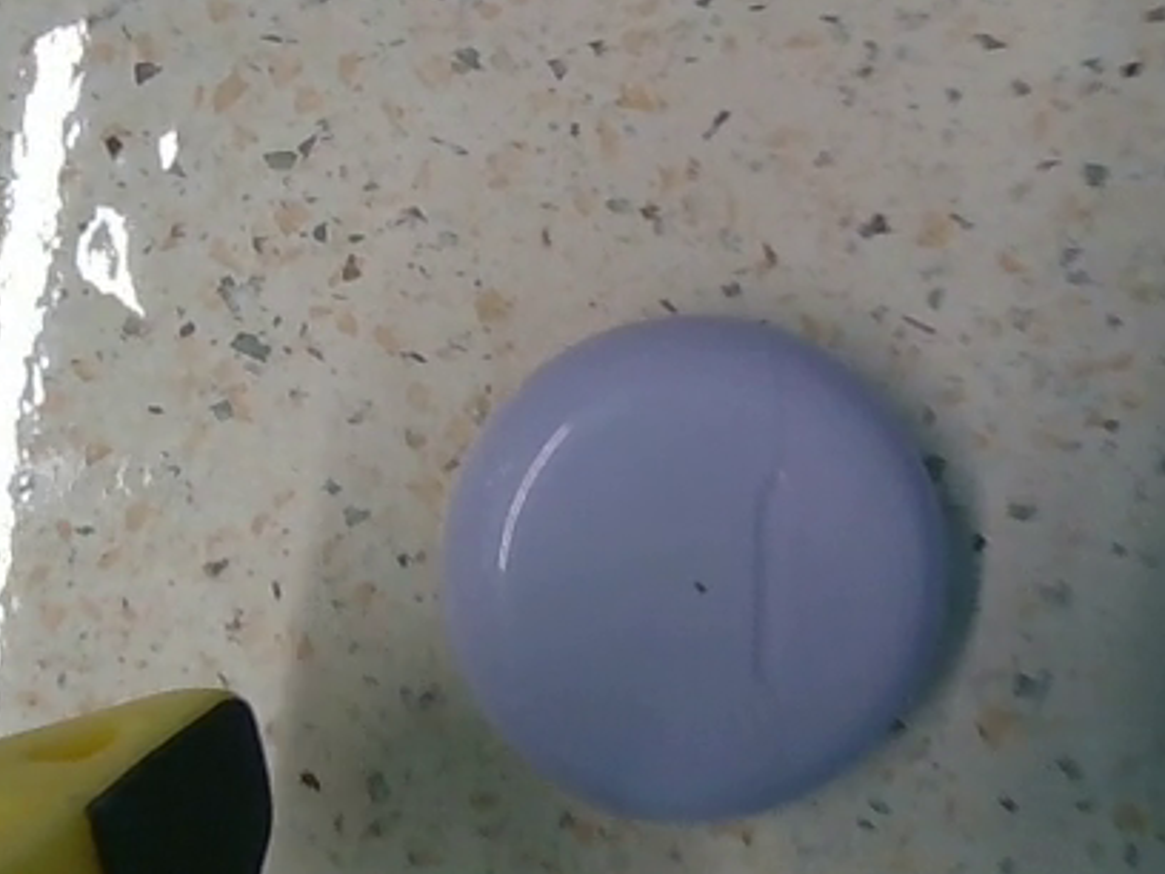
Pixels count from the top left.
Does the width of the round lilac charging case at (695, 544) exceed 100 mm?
No.
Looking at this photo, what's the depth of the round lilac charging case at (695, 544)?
103 mm.
